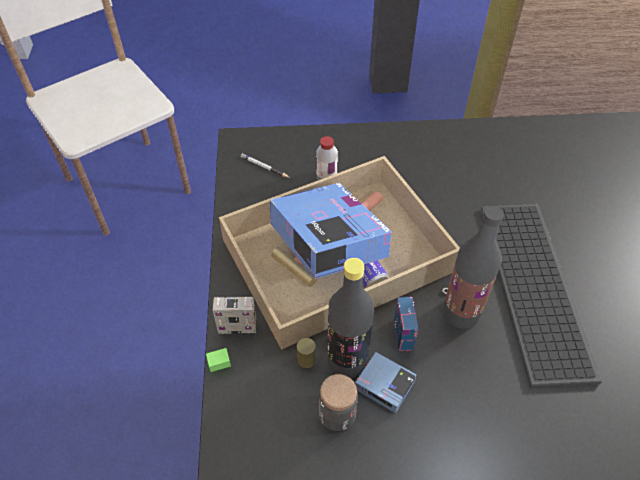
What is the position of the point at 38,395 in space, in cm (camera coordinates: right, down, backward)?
(-95.7, 52.9, -214.0)

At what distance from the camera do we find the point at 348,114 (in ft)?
9.964

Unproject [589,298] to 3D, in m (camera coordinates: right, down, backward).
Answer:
(0.545, 0.118, -1.274)

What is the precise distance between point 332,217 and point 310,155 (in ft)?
1.096

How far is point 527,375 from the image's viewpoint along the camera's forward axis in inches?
45.73

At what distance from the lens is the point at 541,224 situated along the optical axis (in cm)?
137.3

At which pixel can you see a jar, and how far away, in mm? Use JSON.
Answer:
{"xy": [338, 402], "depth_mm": 1032}

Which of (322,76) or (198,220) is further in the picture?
(322,76)

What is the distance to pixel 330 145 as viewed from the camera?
1394 millimetres

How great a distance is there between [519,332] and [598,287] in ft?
0.721

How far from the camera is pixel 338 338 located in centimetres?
106.3

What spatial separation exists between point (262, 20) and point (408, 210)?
248.8 centimetres

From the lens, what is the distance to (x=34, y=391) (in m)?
2.150

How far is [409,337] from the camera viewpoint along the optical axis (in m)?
1.161

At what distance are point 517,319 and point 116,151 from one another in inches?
86.00

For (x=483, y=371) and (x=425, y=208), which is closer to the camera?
(x=483, y=371)

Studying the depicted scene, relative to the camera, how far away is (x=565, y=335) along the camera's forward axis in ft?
3.944

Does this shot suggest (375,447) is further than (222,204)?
No
